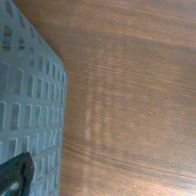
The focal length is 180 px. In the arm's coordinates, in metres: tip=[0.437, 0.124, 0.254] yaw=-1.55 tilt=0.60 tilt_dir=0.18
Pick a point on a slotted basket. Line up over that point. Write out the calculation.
Slotted basket: at (1, 109)
Spot straight below the gripper: (135, 132)
Error right in the picture ≈ -0.113 m
Error up in the picture ≈ 0.031 m
Picture right, in the arm's axes = (cos(yaw), sin(yaw)) = (cos(-1.55), sin(-1.55)) = (0.021, -1.000)
Picture up, in the arm's axes = (-sin(yaw), cos(yaw)) = (1.000, 0.021)
Move = error right × picture right + error up × picture up = -0.113 × (0.021, -1.000) + 0.031 × (1.000, 0.021) = (0.029, 0.114) m
Goal = tip + move = (0.437, 0.124) + (0.029, 0.114) = (0.466, 0.238) m
Distance to move = √(0.029² + 0.114²) = 0.118 m
Lined up before moving (within 0.02 m)? 0.118 ≥ 0.02, so no
